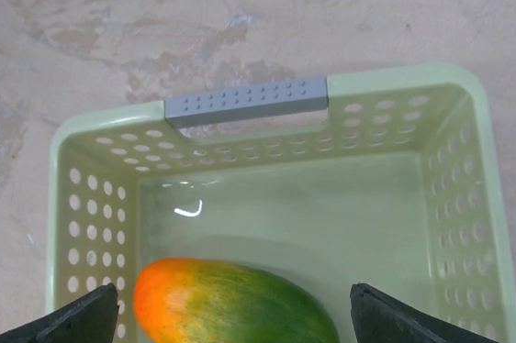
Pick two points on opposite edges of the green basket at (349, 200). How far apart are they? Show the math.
Actual size ≈ 20.8 cm
Edges: (47, 300), (506, 233)
Size in the image = √((506 - 47)² + (300 - 233)²) = 464 px
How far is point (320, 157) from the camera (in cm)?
25.1
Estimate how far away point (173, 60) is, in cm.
29.4
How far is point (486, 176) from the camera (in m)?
0.161
